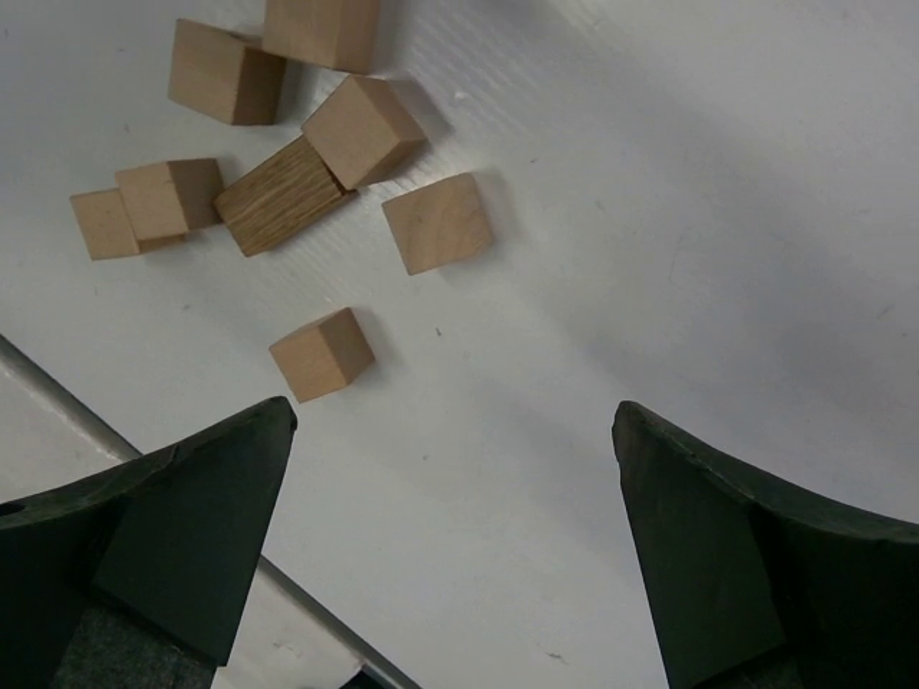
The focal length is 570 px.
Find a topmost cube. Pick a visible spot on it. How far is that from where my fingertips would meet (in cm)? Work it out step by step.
Where the fingertips would meet: at (451, 411), depth: about 14.9 cm
Topmost cube: at (330, 35), depth: about 19.7 cm
Ahead = object depth - fingertip depth = 19.7 - 14.9 = 4.8 cm
Right of the fingertips: about -4.4 cm
Down from the fingertips: about -12.6 cm
Straight-line distance = sqrt(ahead^2 + right^2 + down^2) = sqrt(4.8^2 + (-4.4)^2 + (-12.6)^2) = 14.2 cm
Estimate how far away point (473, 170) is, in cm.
23.0
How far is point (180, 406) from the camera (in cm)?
31.9
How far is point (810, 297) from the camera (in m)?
0.21
